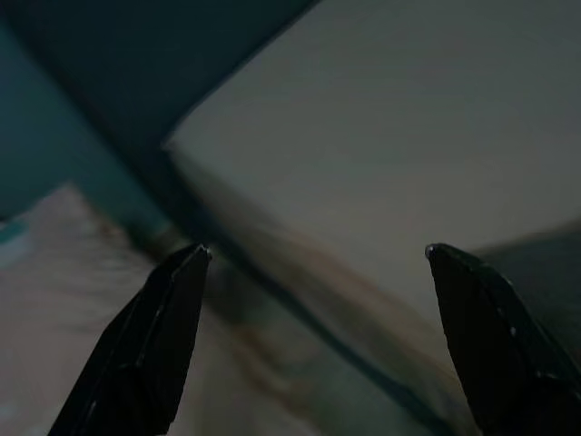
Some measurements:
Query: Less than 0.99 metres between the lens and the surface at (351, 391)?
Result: Yep
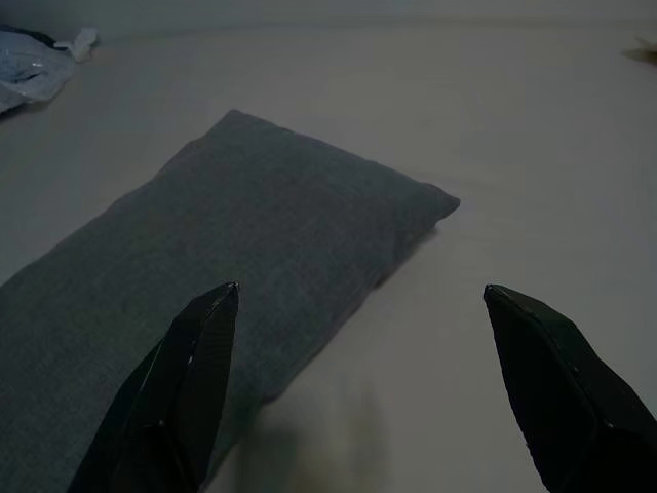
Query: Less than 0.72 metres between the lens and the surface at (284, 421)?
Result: Yep
